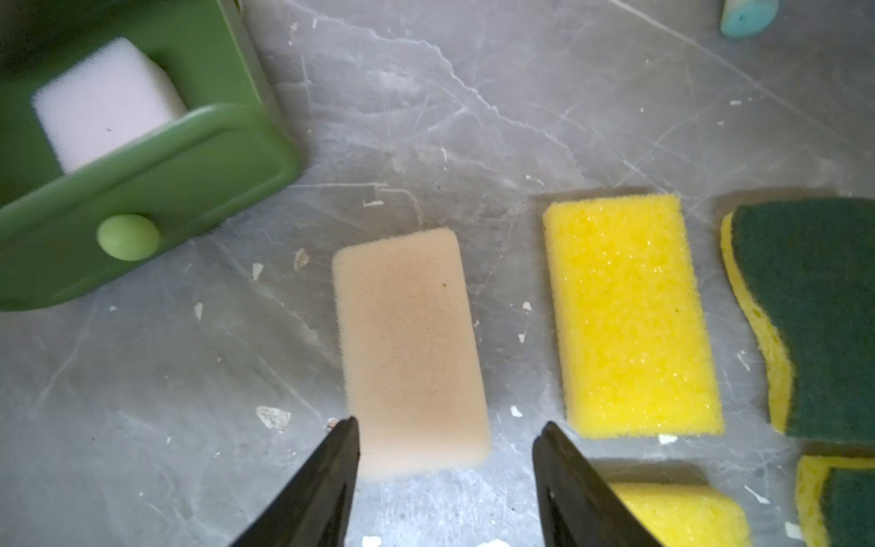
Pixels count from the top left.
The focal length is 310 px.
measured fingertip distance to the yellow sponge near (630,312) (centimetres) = 12
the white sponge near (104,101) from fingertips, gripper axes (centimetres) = left: 21 / up: 9 / forward: 15
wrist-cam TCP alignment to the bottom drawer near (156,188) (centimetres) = left: 15 / up: 5
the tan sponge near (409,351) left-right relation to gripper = left
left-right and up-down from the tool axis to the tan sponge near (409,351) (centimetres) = left: 2 / down: 2
